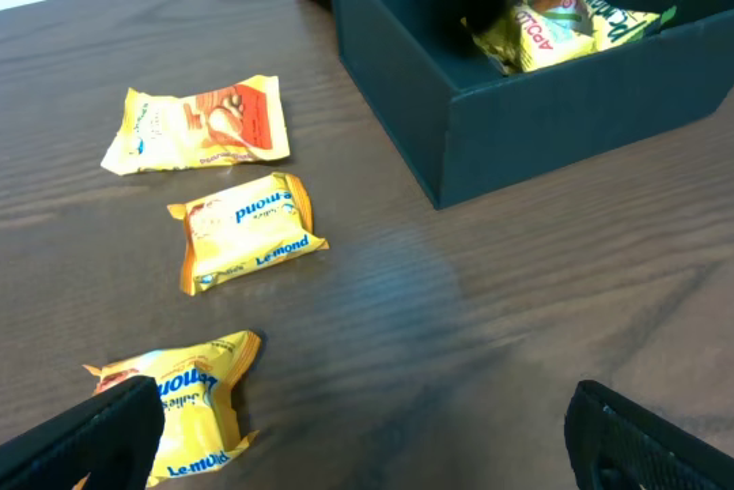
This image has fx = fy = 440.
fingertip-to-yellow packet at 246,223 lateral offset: Left: 6.1 cm.
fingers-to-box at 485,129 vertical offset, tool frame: Up: 2.7 cm.
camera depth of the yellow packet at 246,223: 23.9 cm.
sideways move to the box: Right: 6.3 cm.
